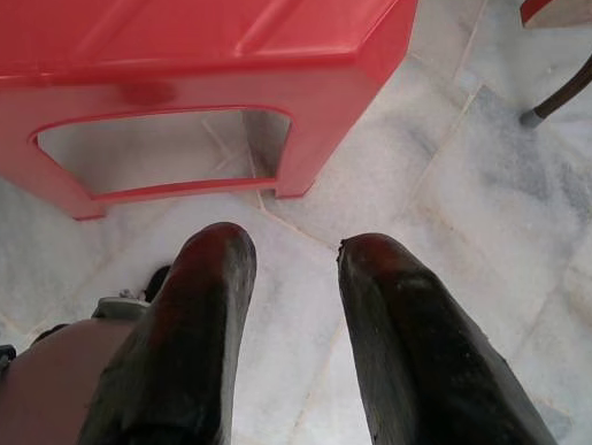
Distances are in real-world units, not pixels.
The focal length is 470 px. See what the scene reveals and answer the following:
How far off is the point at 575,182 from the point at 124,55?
0.763 metres

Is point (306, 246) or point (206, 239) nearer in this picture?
point (206, 239)

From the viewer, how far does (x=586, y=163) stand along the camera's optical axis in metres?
0.762

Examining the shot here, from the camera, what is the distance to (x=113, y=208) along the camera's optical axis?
616mm

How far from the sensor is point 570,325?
77.3 centimetres

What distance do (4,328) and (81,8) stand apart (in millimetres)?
551

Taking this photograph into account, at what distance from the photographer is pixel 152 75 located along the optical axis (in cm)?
20.2

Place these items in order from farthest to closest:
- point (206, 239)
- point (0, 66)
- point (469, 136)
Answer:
1. point (469, 136)
2. point (0, 66)
3. point (206, 239)

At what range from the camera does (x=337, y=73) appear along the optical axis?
0.225 meters

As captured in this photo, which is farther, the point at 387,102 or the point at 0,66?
the point at 387,102

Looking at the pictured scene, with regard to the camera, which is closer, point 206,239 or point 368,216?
point 206,239

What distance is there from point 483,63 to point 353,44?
0.587 metres

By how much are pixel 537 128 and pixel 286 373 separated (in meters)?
0.543

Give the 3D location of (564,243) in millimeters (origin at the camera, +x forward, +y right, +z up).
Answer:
(757, 428, -33)

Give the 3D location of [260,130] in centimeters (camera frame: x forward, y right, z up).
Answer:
(64.5, -5.2, 12.9)

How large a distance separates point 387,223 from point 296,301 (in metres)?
0.179

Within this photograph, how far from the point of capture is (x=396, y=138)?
0.695 meters

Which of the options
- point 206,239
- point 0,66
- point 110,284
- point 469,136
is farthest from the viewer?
point 469,136

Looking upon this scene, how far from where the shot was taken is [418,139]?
2.305 feet

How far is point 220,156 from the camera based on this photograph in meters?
0.634

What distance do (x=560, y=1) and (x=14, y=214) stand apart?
0.652 m

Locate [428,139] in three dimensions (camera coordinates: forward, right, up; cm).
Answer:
(70.5, 19.7, 12.5)

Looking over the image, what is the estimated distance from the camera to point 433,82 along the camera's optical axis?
705 mm
